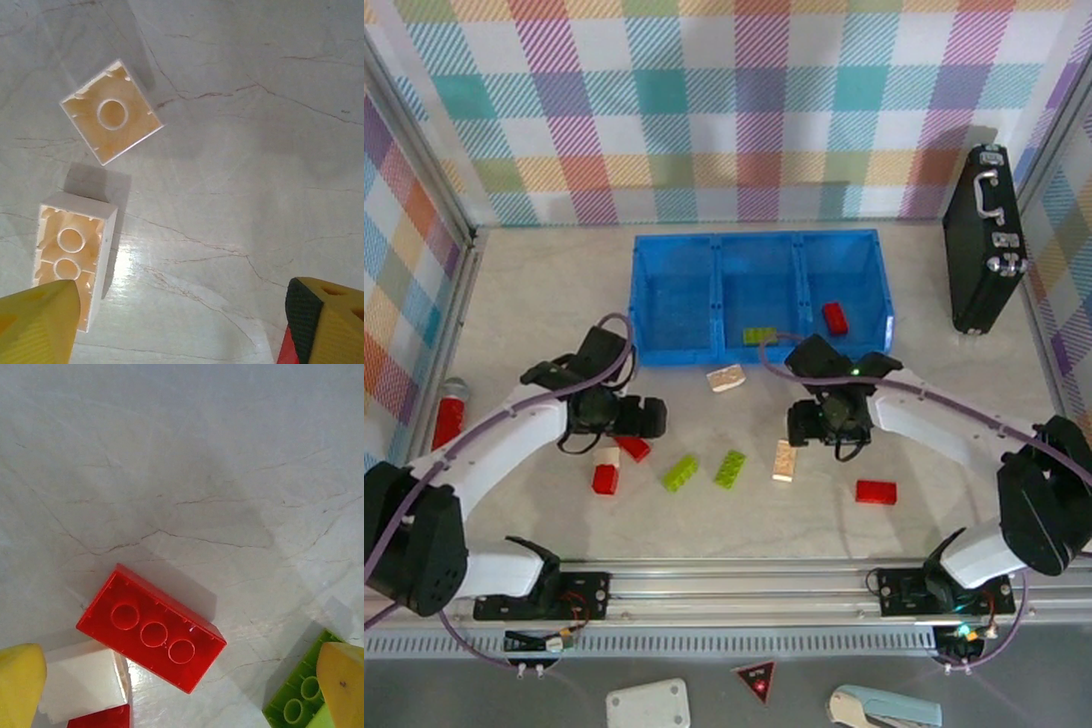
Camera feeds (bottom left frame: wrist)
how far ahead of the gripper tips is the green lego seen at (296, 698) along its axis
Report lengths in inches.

1.8 in.

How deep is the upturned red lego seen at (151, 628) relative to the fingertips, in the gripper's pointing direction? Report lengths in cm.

4.2 cm.

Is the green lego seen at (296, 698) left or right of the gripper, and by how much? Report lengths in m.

Right by 0.067 m.

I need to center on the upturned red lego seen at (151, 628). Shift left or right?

Left.

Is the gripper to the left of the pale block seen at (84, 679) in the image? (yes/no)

No.

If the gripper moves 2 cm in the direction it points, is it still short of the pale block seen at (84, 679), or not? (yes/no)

Yes.

